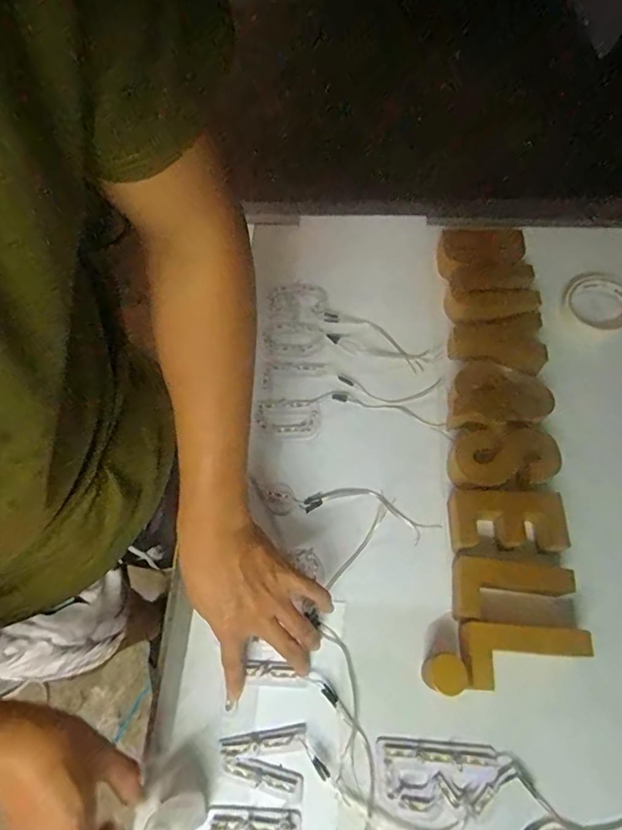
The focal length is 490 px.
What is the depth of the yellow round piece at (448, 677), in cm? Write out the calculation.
Opposite edges: (421, 674), (468, 674)
Physical span: about 4.5 cm
Span in pixels = 468 - 421 = 47 px
Distance from the camera = focal length * physical span / span in pixels = 490 * 4.5 / 47 = 46.9 cm
